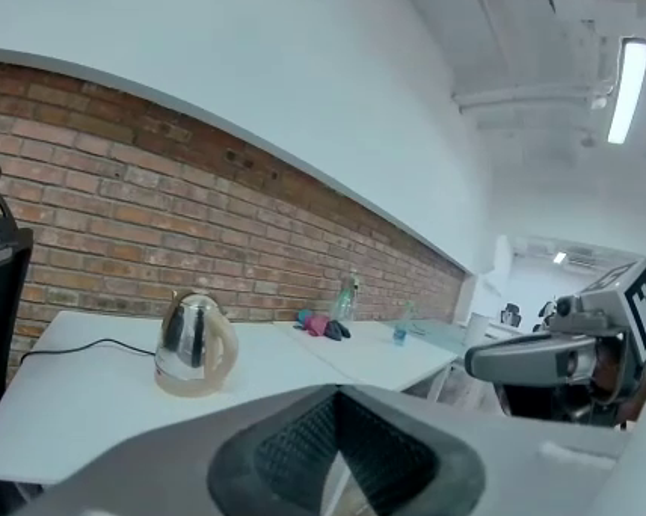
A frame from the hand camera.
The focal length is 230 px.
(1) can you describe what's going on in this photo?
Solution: it's a wide, distorted view of a bright indoor workspace with white tables along a wall of exposed bricks. a shiny metal appliance with a beige handle and a black cord sits on the nearest table, with a small colourful pile and a clear bottle further along. dark gripper fingers poke in at the bottom, and there's some grey robotic-looking equipment on the right.
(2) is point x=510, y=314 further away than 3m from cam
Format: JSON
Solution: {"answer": true}
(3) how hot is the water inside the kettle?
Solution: can't tell from a photo
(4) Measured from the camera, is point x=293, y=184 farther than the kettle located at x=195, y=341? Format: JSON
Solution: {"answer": true}
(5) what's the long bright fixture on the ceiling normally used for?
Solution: it's used to light up the room.
